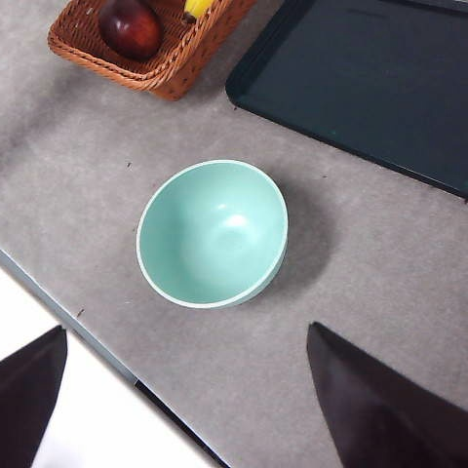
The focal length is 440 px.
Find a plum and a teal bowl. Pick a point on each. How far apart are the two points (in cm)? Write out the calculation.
Plum: pixel (129, 26), depth ≈ 45.8 cm
Teal bowl: pixel (211, 234), depth ≈ 37.6 cm
Gap across the image ≈ 23.0 cm
Depth gap = 45.8 − 37.6 = 8.2 cm
Straight-line distance = √(gap across the image² + depth gap²) = √(23.0² + 8.2²) = 24.4 cm
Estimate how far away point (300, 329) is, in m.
0.329
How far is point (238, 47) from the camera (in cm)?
45.9
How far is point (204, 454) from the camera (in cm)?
32.1
